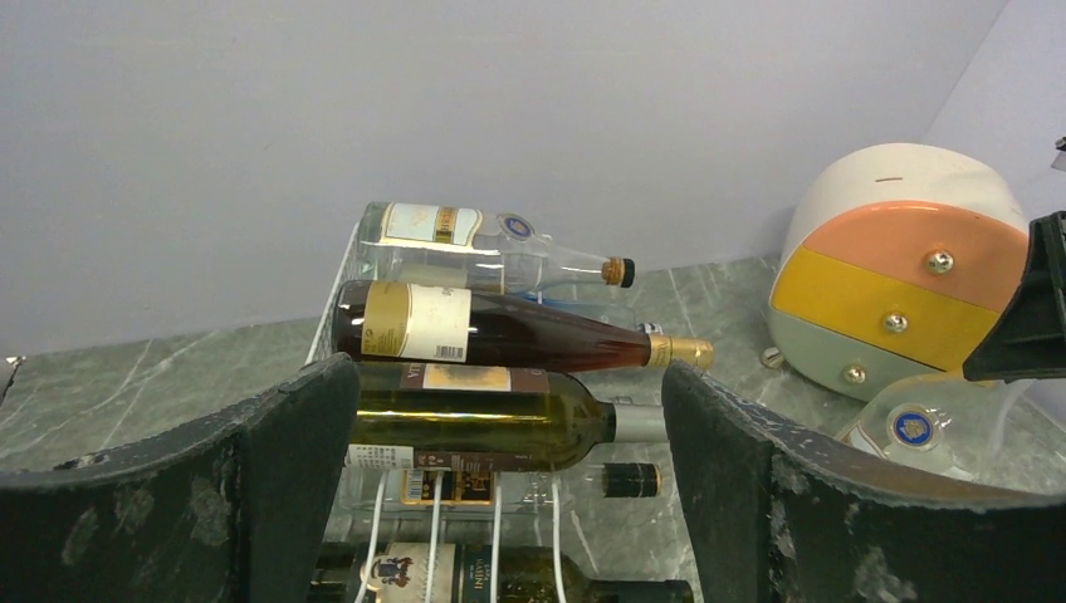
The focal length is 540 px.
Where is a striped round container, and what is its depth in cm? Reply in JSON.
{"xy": [898, 277], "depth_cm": 51.7}
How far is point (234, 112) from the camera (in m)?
0.496
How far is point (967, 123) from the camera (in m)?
0.730
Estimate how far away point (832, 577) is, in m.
0.067
